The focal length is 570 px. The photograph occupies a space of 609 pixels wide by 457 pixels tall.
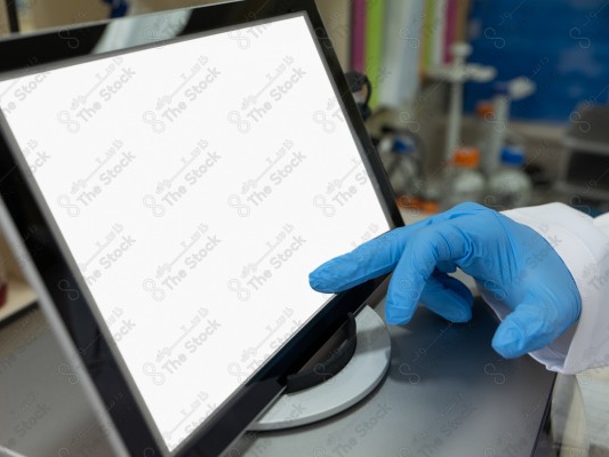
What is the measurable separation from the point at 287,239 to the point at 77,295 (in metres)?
0.25

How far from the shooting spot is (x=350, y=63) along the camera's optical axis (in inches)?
65.6

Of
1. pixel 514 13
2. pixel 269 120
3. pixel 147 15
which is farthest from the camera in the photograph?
pixel 514 13

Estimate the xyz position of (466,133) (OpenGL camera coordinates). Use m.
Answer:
(0.77, 0.45, -2.70)

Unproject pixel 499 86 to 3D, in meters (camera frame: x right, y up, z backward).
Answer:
(0.91, 0.66, -2.64)

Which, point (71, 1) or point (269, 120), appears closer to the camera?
point (269, 120)

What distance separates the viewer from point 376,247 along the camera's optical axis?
2.00 feet

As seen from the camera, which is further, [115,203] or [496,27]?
[496,27]

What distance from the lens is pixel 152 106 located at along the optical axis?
0.48 m

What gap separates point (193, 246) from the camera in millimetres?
483

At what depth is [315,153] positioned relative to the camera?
646 millimetres

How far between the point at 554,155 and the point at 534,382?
222 cm

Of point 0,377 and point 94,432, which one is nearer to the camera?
point 94,432

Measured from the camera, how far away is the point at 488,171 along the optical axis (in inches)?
93.2

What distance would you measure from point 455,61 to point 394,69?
622mm

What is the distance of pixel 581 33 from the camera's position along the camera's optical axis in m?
2.41

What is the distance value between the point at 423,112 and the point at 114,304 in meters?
2.21

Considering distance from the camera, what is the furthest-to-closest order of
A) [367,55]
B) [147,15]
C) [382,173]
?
[367,55] > [382,173] > [147,15]

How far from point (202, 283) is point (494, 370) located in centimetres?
35

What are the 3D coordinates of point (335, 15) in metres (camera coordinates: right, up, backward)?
(0.07, 0.47, -1.26)

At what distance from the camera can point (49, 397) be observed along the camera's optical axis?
623 millimetres

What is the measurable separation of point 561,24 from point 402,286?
2.31m

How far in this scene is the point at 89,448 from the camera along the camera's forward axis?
21.3 inches
